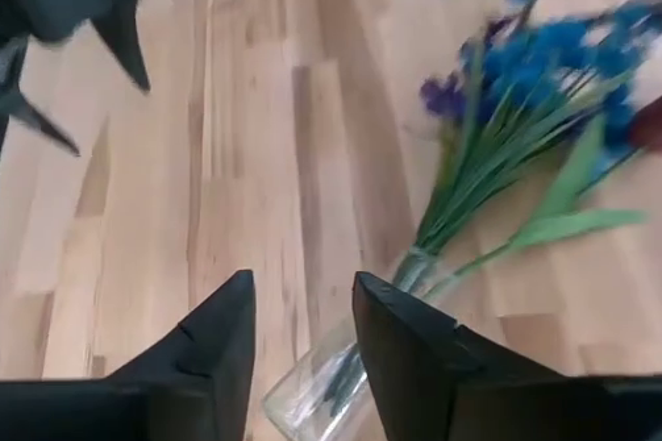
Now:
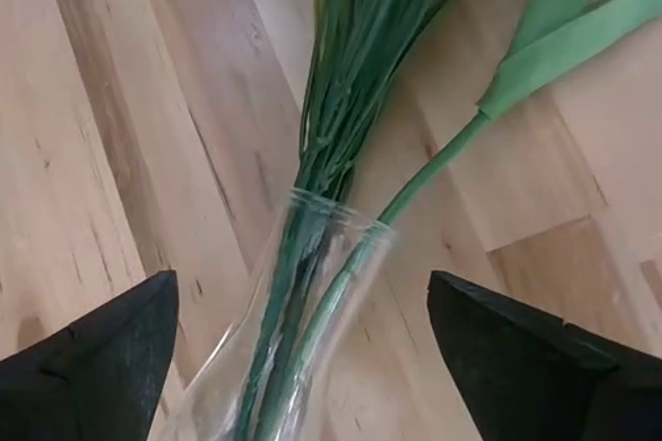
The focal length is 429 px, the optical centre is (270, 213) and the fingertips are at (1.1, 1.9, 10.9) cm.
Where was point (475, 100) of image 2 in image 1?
[507, 237]
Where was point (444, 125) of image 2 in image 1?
[488, 246]
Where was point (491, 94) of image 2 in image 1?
[516, 237]
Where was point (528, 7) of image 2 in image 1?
[540, 203]
